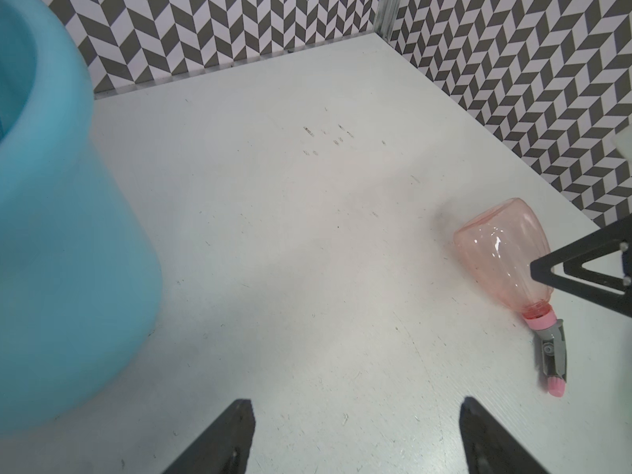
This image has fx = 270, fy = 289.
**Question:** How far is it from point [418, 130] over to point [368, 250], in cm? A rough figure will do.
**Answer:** 25 cm.

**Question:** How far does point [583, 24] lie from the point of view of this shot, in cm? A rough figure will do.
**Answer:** 38 cm.

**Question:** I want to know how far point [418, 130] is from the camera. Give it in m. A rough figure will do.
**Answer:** 0.44 m.

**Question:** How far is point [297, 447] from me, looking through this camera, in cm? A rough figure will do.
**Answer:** 21 cm.

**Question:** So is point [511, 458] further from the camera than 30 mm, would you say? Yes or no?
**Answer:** Yes.

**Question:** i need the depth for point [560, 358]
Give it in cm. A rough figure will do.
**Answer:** 27 cm.

